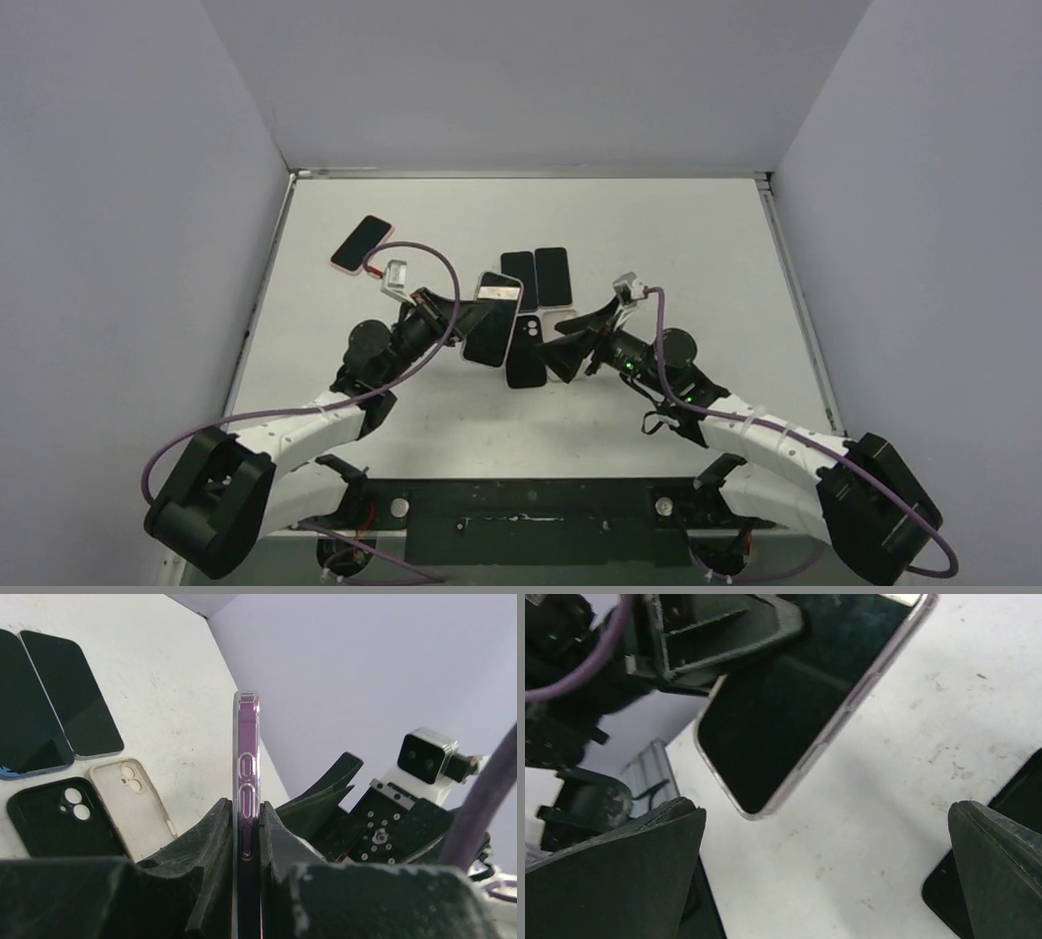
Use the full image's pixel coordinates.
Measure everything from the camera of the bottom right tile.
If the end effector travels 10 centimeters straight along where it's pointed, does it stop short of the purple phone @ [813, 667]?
No.
